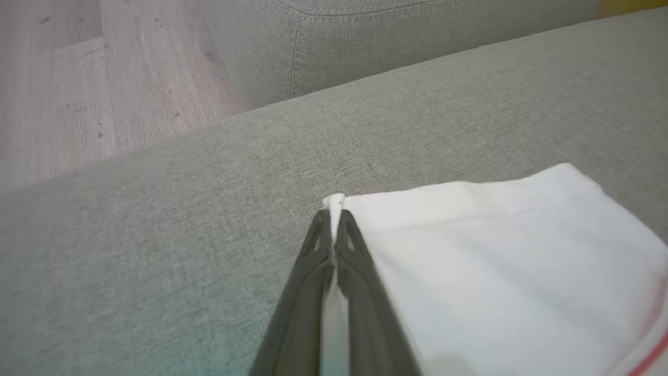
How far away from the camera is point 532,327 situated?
8.7 cm

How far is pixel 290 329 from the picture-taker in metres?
0.058

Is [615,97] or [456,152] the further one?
[615,97]

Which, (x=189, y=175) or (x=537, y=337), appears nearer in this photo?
(x=537, y=337)

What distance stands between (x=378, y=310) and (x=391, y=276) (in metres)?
0.036

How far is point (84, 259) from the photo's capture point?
0.325 ft

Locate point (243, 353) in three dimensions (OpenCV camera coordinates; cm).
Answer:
(-3.0, 5.3, 8.5)

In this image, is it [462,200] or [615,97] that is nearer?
[462,200]

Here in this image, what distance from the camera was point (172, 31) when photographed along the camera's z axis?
660 mm

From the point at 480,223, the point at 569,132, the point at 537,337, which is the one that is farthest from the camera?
the point at 569,132

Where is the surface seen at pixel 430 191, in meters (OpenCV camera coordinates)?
(0.044, -0.003, 0.116)

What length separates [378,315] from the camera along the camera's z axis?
0.062 metres

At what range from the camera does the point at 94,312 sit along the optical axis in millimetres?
90

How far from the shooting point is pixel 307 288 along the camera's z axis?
69mm

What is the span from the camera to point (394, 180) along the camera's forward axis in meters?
0.119

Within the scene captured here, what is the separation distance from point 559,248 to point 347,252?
0.093m

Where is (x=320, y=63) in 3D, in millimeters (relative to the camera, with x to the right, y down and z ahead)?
(-12, -132, 248)

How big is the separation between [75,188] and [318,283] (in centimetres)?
13.1

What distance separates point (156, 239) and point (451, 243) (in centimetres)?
12.1

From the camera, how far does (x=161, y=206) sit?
0.111 m

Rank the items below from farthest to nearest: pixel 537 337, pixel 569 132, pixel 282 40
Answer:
pixel 282 40, pixel 569 132, pixel 537 337

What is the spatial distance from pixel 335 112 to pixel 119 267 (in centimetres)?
12.2

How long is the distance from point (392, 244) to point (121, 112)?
2.297 feet
